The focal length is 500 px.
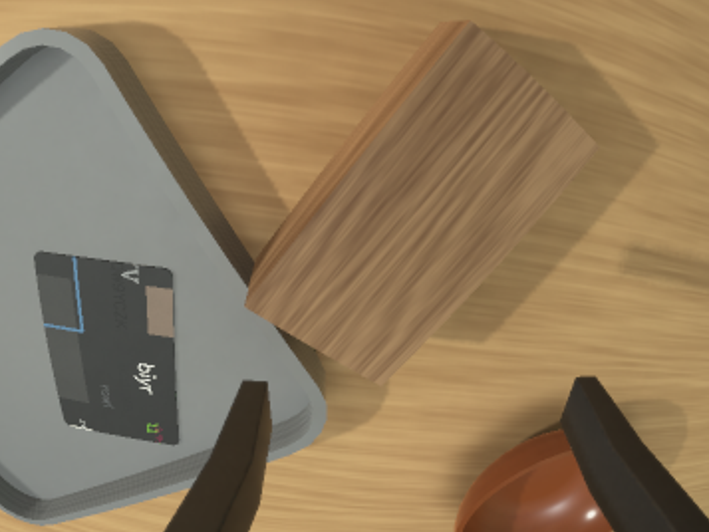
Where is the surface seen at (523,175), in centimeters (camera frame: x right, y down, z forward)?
(4.4, -2.3, 12.5)

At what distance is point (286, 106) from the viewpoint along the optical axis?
14.2 cm

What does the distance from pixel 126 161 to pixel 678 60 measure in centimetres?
19.0

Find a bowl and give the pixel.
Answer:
[529, 509]

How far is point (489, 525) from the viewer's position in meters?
0.226

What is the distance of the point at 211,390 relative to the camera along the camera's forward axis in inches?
7.24

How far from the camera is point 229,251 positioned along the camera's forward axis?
5.80 inches

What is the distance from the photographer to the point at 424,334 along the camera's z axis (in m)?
0.144

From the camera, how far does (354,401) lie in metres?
0.195

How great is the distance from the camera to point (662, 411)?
21.7 centimetres

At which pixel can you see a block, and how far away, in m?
[418,203], 0.126 m

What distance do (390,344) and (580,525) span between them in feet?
0.583

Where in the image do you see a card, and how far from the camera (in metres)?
[112,344], 0.171 metres

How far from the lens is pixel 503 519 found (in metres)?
0.231

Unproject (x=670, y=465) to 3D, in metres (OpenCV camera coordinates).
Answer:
(0.188, 0.119, 0.241)
